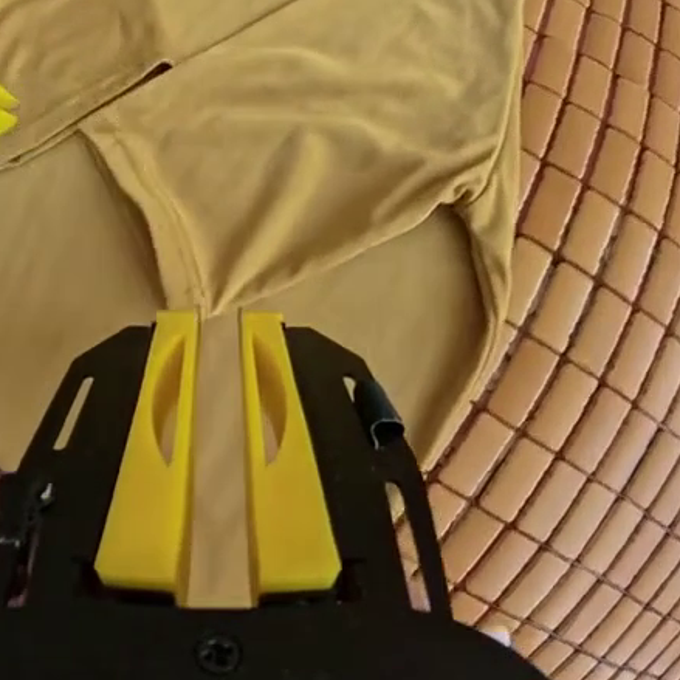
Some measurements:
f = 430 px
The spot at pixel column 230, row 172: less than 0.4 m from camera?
yes

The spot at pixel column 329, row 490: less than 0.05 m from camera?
no

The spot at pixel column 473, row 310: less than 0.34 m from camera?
yes

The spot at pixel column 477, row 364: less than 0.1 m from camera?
no

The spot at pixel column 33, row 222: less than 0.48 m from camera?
yes

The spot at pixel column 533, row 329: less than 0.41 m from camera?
yes

